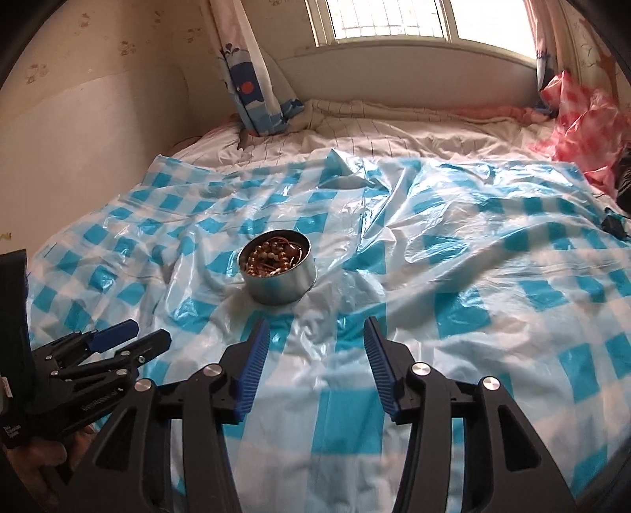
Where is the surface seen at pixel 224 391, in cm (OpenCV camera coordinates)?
(-3.0, 4.1, 6.8)

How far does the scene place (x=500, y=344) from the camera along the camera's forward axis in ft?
0.534

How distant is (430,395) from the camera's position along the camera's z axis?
0.198ft

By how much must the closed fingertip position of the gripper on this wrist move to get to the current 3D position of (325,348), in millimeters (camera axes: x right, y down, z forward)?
(7, 49, 108)

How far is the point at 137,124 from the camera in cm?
72.7

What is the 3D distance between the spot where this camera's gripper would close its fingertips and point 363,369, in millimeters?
88

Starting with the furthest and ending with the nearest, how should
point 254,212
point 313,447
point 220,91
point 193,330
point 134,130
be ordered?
point 220,91, point 134,130, point 254,212, point 193,330, point 313,447

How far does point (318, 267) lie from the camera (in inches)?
13.27

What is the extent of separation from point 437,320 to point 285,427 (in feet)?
0.580

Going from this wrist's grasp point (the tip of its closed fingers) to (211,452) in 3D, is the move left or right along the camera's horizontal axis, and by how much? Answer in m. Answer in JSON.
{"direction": "left", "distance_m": 0.027}

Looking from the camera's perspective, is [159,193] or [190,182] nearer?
[159,193]

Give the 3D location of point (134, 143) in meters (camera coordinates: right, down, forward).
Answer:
(-0.802, -0.532, 0.741)

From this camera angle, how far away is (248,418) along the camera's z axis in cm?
16.3

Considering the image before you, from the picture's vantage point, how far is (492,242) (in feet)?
0.818

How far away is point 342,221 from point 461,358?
291 mm

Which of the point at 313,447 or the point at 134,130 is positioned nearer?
the point at 313,447

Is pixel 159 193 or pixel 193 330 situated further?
pixel 159 193

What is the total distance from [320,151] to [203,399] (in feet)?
2.355

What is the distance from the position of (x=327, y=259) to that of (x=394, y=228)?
0.110 metres

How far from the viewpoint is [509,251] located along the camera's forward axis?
242mm

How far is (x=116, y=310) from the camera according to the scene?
310 millimetres

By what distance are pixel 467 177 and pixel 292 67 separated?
953mm

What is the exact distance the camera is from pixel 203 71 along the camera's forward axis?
0.895 metres

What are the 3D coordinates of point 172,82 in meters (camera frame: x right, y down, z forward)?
(-0.780, -0.985, 0.850)

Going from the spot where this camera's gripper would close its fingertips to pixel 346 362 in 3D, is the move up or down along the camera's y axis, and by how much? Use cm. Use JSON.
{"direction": "down", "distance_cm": 5.3}

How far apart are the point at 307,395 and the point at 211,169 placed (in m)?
0.792

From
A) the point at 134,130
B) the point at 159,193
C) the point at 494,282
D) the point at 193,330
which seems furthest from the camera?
the point at 134,130
